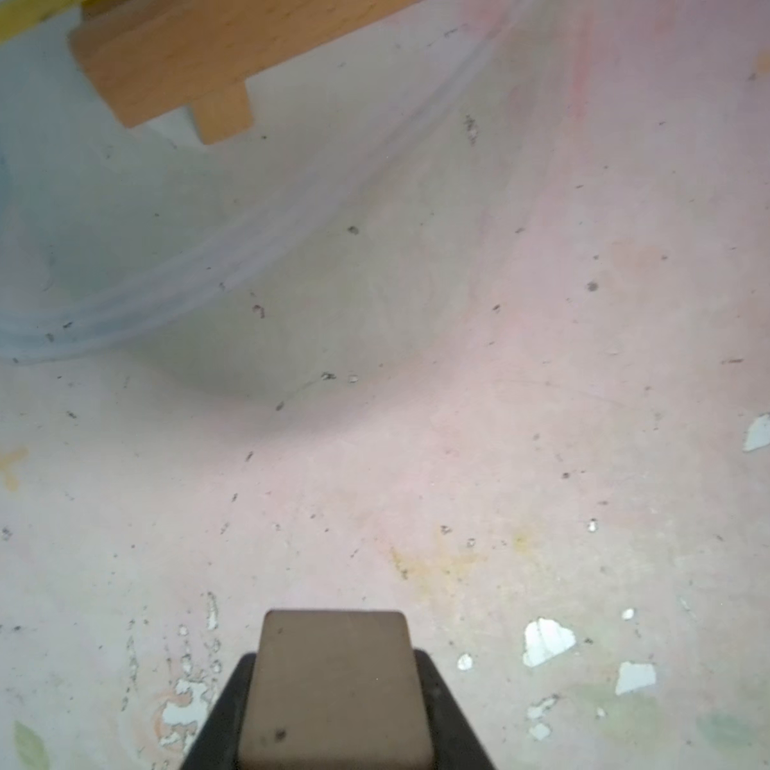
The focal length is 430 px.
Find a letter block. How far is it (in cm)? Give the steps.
Location: (334, 687)
Edge pixels: (250, 690), (420, 690)
Apparent size = 420 - 250 = 170 px
Actual size: about 3.0 cm
Depth = focal length * actual size / apparent size = 430 * 3.0 / 170 = 7.6 cm
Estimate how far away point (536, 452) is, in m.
0.152
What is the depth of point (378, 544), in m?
0.165
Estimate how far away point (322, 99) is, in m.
0.140
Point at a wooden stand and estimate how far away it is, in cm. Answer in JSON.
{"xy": [197, 59], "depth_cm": 9.5}
